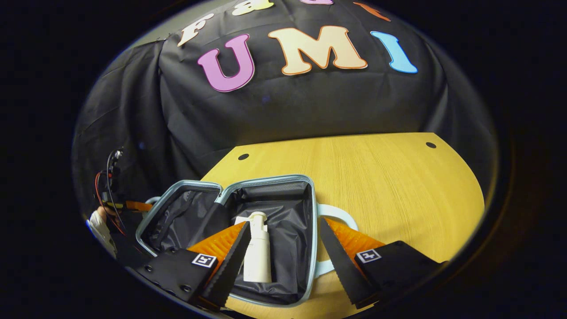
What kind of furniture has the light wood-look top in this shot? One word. table
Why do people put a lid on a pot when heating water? The lid traps heat and steam, so the water boils sooner.
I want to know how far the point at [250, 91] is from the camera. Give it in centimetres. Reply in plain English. The point at [250, 91] has a depth from the camera of 54.6 centimeters.
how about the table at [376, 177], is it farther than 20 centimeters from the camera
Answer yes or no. Yes
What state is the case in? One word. open
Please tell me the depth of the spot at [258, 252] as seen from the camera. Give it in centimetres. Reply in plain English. From the lens, the spot at [258, 252] is about 21.0 centimeters away.
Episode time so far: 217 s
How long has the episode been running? 217 s
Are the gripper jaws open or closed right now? open
